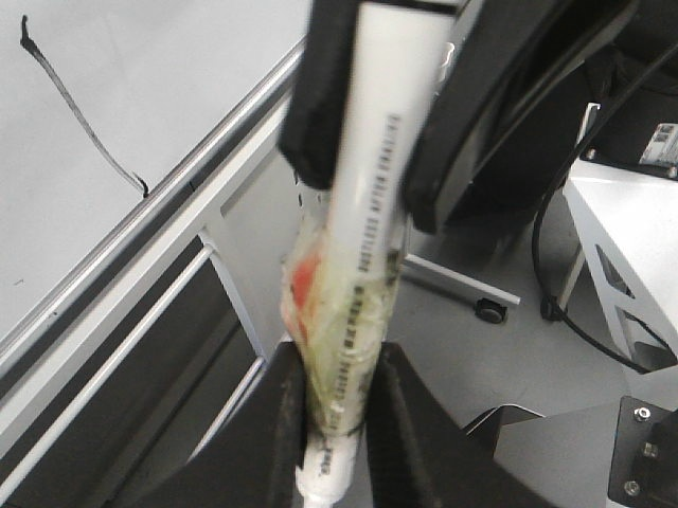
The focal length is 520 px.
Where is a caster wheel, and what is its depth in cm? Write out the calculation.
Pixel: (488, 311)
Opposite edges: (476, 306), (504, 317)
Size in pixels = sqrt((504 - 476)^2 + (317 - 306)^2) = 30 px
Physical size: about 6.7 cm
Depth = focal length * physical size / size in pixels = 520 * 6.7 / 30 = 116.1 cm
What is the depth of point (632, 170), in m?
0.51
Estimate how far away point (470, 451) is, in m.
0.07
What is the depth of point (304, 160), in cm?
9.2
